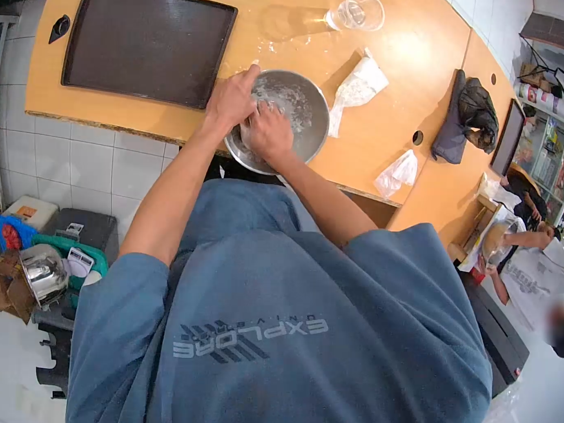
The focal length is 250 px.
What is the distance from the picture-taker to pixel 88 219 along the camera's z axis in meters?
1.11

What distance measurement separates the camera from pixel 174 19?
1.250 ft

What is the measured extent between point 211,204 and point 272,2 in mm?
460

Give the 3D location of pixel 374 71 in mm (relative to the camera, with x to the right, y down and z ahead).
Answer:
(230, -327, 501)

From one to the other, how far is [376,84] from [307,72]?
16.9 cm

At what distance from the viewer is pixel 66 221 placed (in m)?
1.01

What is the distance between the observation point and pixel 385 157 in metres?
0.68

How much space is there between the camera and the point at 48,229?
2.831 ft

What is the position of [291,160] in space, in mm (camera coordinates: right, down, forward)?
(19, -97, 475)

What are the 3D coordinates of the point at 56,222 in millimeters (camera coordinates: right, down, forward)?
(-1211, 80, 950)

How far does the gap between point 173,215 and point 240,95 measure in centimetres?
24.2

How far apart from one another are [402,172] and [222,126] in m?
0.55

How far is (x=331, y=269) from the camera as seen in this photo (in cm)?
28.6

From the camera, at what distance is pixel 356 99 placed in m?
0.53

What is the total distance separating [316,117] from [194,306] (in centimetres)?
44.4

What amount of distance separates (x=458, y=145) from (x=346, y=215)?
0.58 m

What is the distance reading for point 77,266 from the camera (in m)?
0.88

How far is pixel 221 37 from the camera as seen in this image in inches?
16.41
